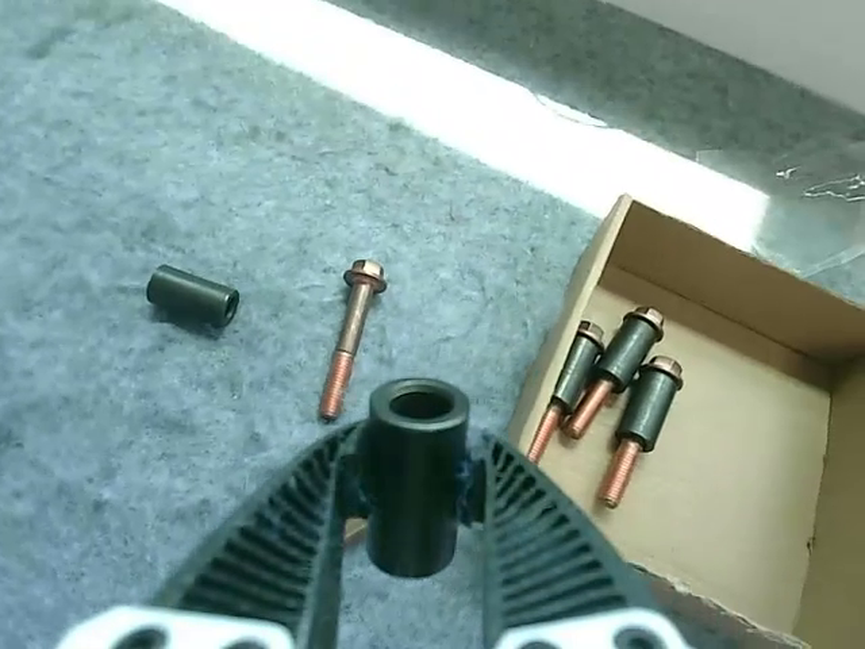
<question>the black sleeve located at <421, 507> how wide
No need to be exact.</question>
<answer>0.02 metres</answer>
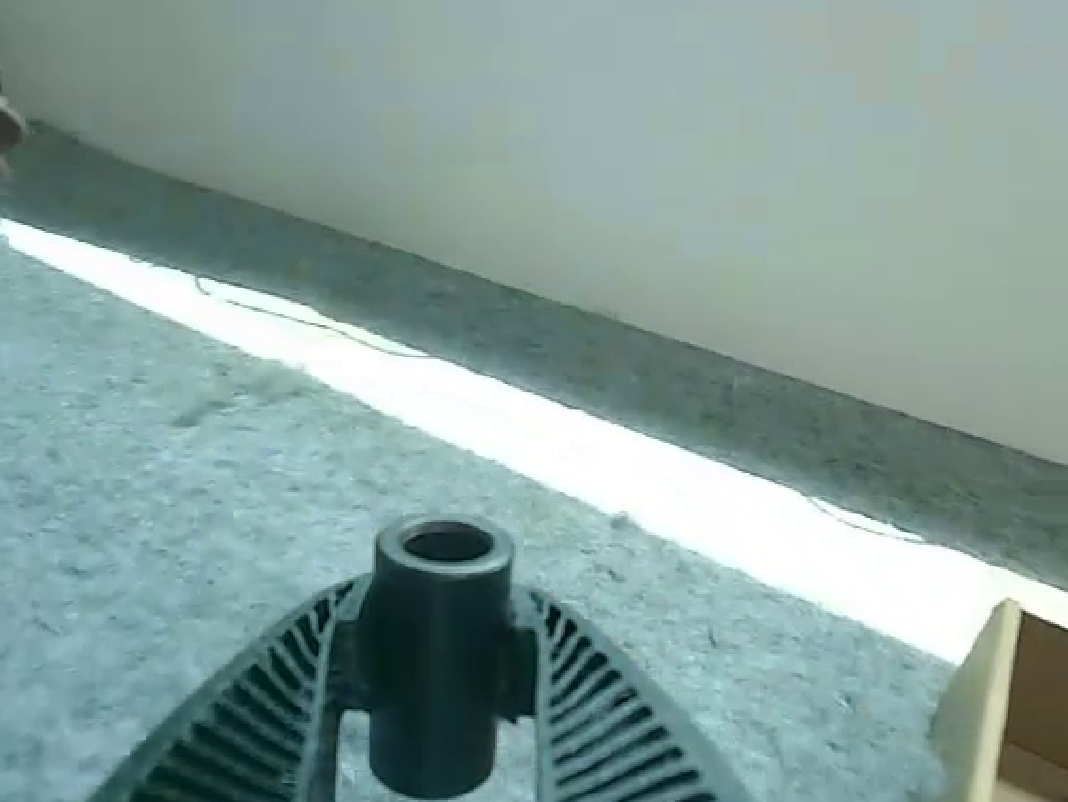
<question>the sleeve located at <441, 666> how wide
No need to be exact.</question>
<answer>0.02 metres</answer>
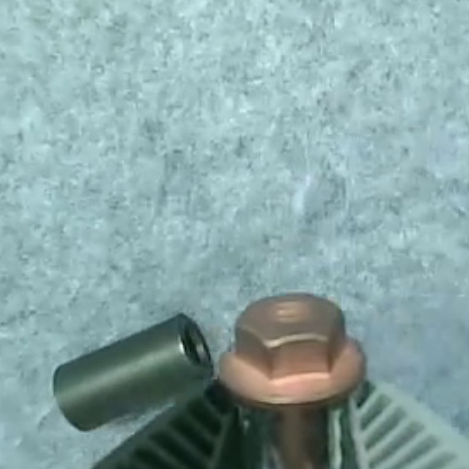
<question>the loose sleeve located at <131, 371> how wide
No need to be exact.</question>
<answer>0.02 metres</answer>
